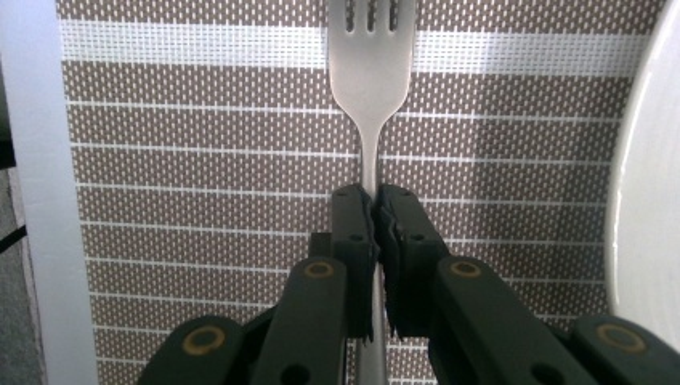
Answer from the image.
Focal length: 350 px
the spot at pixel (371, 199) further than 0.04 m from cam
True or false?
true
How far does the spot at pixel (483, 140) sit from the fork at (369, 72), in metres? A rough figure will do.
approximately 0.04 m
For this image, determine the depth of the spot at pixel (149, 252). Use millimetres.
approximately 114 mm
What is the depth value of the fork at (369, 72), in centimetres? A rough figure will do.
approximately 10 cm
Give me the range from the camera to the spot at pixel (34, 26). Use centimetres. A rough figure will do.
approximately 10 cm
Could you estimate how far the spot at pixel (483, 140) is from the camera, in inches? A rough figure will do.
approximately 4 in
